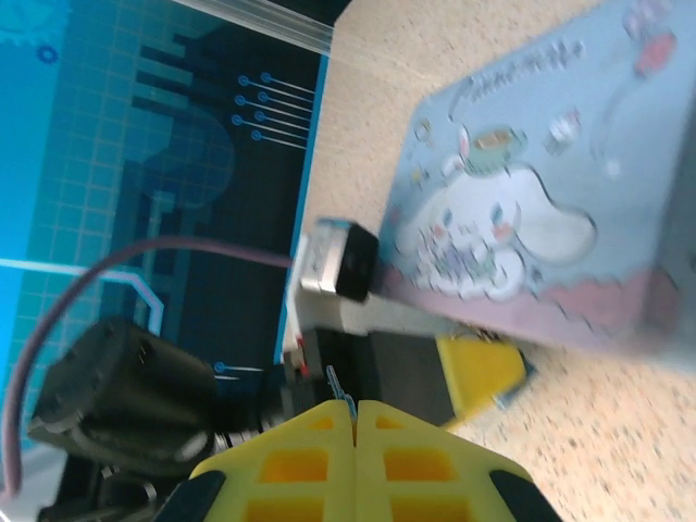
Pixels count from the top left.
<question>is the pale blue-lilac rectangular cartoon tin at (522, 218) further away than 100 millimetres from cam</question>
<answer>yes</answer>
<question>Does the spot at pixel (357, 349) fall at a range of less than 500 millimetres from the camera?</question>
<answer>yes</answer>
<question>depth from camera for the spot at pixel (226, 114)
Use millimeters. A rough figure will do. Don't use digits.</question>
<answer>seven hundred fifty-six millimetres</answer>
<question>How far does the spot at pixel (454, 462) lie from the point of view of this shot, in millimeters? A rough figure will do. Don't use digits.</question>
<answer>sixty-six millimetres</answer>
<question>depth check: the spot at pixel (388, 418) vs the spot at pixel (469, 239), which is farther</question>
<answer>the spot at pixel (469, 239)</answer>
